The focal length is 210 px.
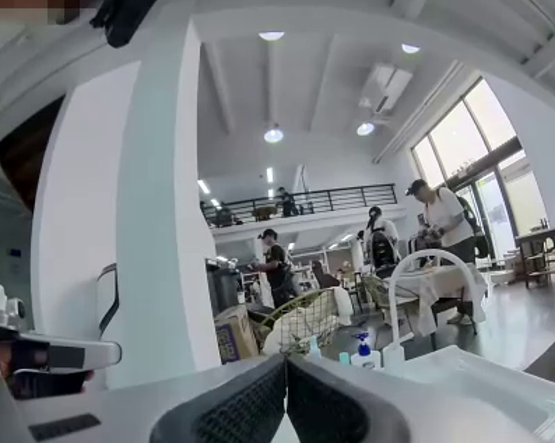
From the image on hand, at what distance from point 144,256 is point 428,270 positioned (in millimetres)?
1899

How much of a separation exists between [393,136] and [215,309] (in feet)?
21.38

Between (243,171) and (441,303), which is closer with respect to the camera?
(441,303)

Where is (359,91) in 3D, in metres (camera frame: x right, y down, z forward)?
(2.199, -3.637, 5.213)

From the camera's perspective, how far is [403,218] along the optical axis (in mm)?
5886

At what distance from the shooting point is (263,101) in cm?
562.2

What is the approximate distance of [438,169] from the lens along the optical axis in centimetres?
489.0

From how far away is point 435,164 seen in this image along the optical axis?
4.97 metres

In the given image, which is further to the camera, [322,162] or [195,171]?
[322,162]

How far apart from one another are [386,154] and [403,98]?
180.8 cm

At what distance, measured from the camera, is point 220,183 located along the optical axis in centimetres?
641.3

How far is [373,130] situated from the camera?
626.7 centimetres

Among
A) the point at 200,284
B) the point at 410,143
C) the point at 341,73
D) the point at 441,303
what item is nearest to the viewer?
the point at 200,284

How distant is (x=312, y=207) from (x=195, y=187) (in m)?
5.60

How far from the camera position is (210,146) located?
20.748 ft

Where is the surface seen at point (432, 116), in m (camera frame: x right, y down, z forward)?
(3.927, -2.842, 4.490)

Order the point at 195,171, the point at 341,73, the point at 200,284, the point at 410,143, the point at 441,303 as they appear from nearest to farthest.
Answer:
the point at 200,284, the point at 195,171, the point at 441,303, the point at 341,73, the point at 410,143

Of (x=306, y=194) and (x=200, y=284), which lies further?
(x=306, y=194)

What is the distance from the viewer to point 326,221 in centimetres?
607.6

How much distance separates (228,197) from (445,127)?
642.5 centimetres

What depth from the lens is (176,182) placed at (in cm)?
61.5

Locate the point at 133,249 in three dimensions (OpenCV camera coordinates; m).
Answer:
(-0.409, 0.069, 0.535)

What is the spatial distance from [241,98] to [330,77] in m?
2.39
